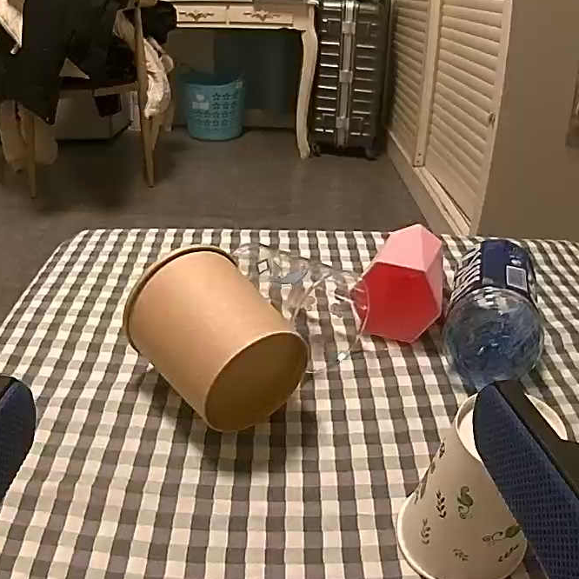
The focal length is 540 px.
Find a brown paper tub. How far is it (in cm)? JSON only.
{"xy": [217, 336], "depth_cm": 28.2}
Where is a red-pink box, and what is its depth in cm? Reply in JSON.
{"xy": [404, 284], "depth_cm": 37.2}
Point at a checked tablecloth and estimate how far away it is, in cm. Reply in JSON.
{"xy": [187, 506], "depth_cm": 25.5}
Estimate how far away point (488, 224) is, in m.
1.279
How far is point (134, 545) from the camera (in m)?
0.230
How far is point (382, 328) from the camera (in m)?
0.390
